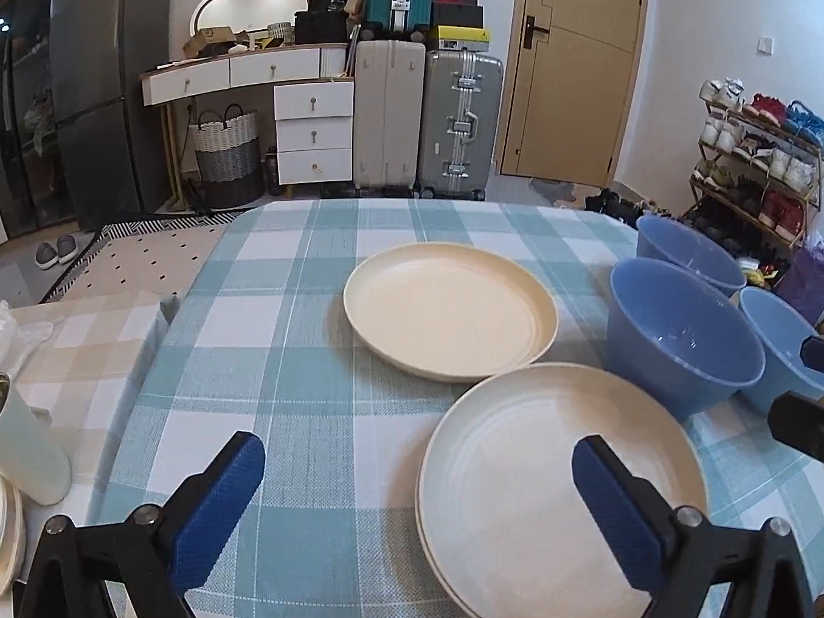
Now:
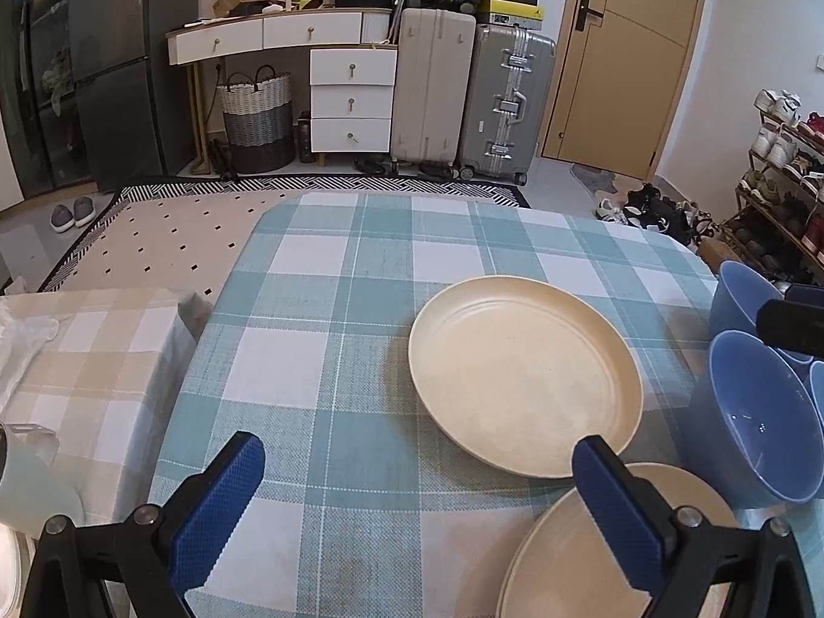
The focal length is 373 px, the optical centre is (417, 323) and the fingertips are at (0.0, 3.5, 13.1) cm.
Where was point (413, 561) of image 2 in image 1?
[346, 455]
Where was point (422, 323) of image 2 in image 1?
[356, 279]
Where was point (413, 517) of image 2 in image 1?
[347, 420]
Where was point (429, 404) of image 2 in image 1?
[363, 333]
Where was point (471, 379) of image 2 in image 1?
[400, 317]
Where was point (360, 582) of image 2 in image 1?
[299, 475]
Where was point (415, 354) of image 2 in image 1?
[350, 300]
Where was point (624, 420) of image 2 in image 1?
[542, 340]
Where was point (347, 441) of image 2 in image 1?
[294, 368]
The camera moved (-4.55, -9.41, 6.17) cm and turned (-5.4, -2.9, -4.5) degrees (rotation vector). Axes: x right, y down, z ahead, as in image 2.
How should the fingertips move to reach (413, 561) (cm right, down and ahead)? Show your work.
Match in image 1: (346, 455)
Lens distortion: too large to triangulate
Estimated depth ≈ 22.3 cm
Right of the camera ≈ -0.3 cm
Down from the camera ≈ 16.8 cm
From the fingertips = (right, down, depth) - fingertips = (-0.3, 16.8, 22.3) - (0.0, 3.5, 13.1) = (-0.3, 13.3, 9.2) cm
Between the fingers? no
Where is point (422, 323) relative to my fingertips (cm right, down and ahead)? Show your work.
Match in image 1: (356, 279)
Lens distortion: small
Corrected for the turn = (356, 279) rotated by (5.4, 2.9, 4.5) degrees = (379, 239)
Shift in y = 239 - 323 = -84 px
Pixels from centre = 239 - 323 = -84 px
Depth = (focal length · move down - pixels from centre · move ahead) / shift = (373 · (-9.41) - (-84) · 6.17) / (-84) = (-3509.93 - (-518.28)) / (-84) = -2991.65 / (-84) = 35.6 cm
Right of the camera = (x - centre x) · depth / focal length = (422 - 417) · 35.6 / 373 = 0.5 cm
Down from the camera = (y - centre y) · depth / focal length = (323 - 323) · 35.6 / 373 = 0.0 cm
From the fingertips = (right, down, depth) - fingertips = (0.5, 0.0, 35.6) - (0.0, 3.5, 13.1) = (0.5, -3.5, 22.5) cm
Between the fingers? no
